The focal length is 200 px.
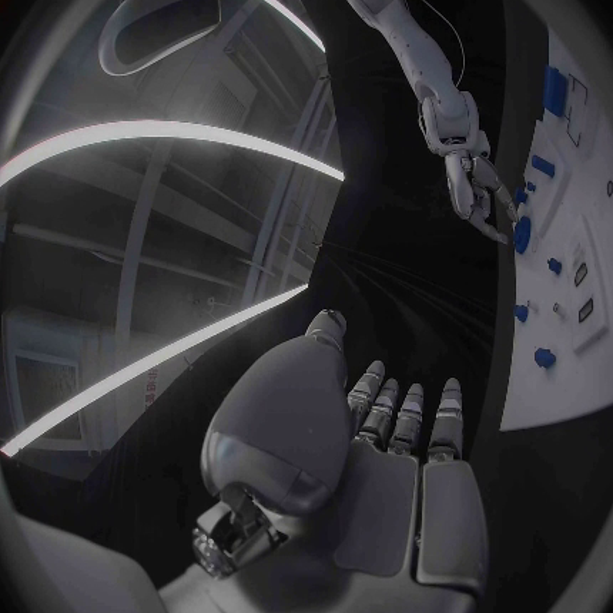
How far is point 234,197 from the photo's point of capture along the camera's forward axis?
2.574m

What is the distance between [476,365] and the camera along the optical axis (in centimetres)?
68.3

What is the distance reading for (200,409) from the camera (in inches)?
28.42

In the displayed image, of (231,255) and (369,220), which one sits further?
(231,255)

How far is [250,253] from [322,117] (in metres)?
2.284

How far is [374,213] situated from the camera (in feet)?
4.690

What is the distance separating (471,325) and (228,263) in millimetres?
2858

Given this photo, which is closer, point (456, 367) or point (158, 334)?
point (456, 367)

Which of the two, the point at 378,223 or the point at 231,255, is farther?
the point at 231,255

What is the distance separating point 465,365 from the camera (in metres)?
0.716

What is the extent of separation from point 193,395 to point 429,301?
1281mm

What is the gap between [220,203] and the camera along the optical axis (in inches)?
95.13

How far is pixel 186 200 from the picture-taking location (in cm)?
186.3

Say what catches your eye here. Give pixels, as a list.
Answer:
- board [592, 263]

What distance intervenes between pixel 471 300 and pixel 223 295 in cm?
285.9

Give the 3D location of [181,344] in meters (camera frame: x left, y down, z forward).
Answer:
(1.059, 0.240, 1.454)

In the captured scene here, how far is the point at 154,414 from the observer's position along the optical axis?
0.672m

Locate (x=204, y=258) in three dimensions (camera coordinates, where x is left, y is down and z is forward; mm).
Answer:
(1379, -530, 2432)
